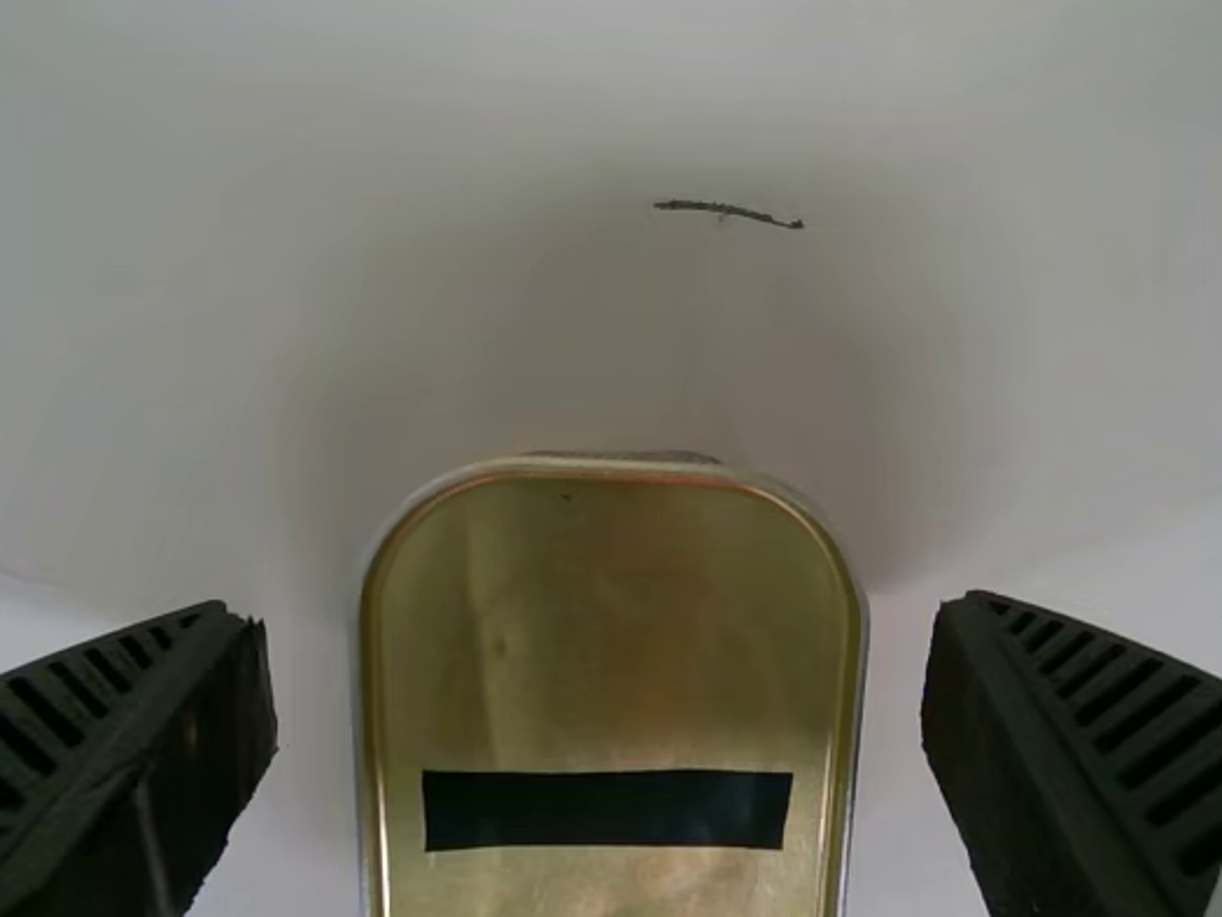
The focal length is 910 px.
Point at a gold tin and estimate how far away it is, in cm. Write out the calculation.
Position in the image: (616, 628)
Endpoints: (360, 786), (854, 786)
Apparent size = 854 - 360 = 494 px
Real size ~ 5.8 cm
Depth = focal length * real size / apparent size = 910 * 5.8 / 494 = 10.7 cm
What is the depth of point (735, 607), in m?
0.103
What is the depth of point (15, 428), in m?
0.136
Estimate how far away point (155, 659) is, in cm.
10.0
